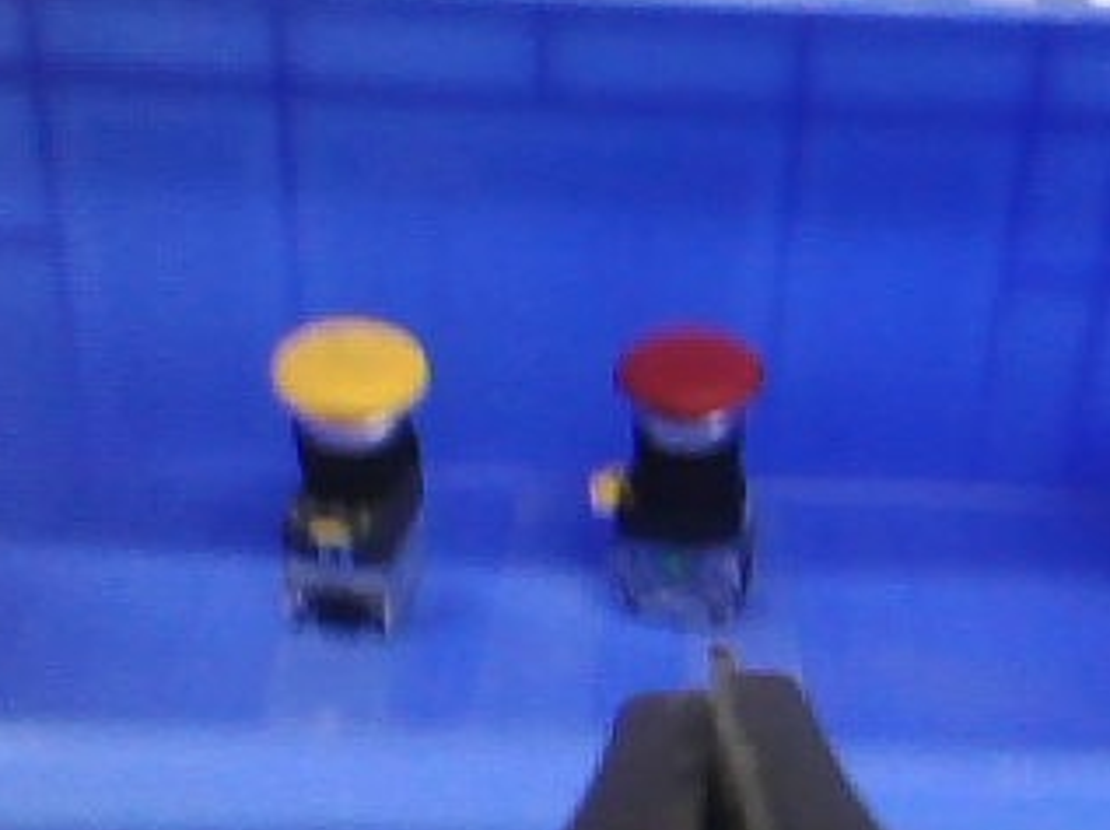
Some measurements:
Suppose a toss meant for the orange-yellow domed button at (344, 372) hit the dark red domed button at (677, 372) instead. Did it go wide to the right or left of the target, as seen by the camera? Right.
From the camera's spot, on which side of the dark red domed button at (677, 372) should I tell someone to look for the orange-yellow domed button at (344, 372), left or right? Left.
